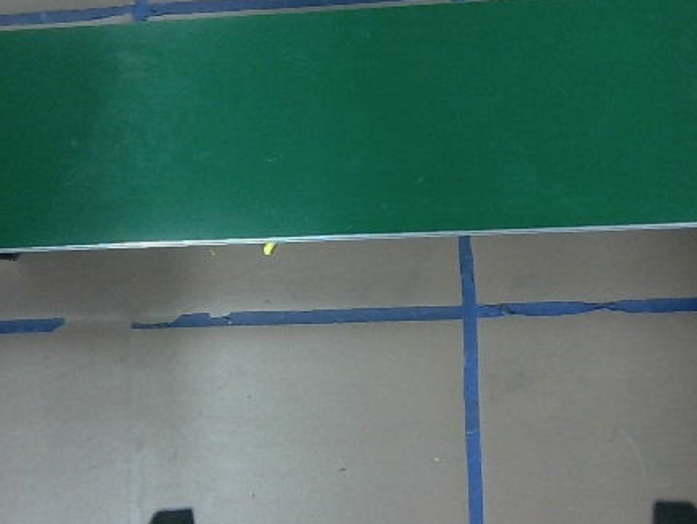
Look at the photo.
Which is farther away in this picture, the surface at <665, 226> or the surface at <449, 316>? Format: JSON
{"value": "surface at <449, 316>"}
For this image, is the camera closer to the surface at <39, 420> or not, when compared with the surface at <387, 181>? Format: JSON
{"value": false}
Find the distance between the surface at <519, 89> and the camera. (in meters) A rough figure will do. Format: JSON
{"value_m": 0.47}
What distance separates the surface at <440, 291> from the camera? (in meters) A rough figure will do. Format: JSON
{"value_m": 0.54}
So how far away from us is the surface at <16, 226> in this picture? (in meters) A rough figure will do. Format: JSON
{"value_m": 0.50}
